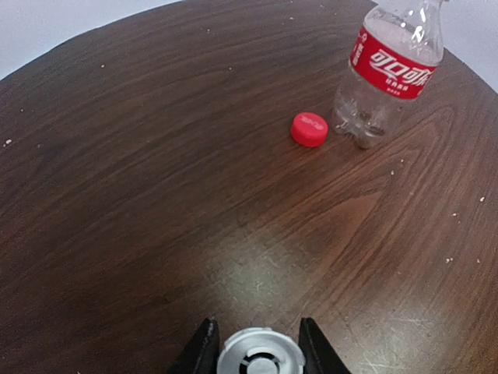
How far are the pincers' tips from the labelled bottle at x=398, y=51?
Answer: 172mm.
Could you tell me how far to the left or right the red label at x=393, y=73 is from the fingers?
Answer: Right: 87mm.
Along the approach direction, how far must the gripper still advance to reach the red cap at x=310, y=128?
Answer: 145mm.
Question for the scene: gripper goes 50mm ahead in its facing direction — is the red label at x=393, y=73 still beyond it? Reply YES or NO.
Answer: YES.
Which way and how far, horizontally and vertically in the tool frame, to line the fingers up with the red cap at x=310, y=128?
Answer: Right: 41mm, up: 52mm.
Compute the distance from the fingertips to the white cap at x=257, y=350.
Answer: 17mm.
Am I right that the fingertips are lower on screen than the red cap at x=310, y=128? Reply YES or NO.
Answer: YES.
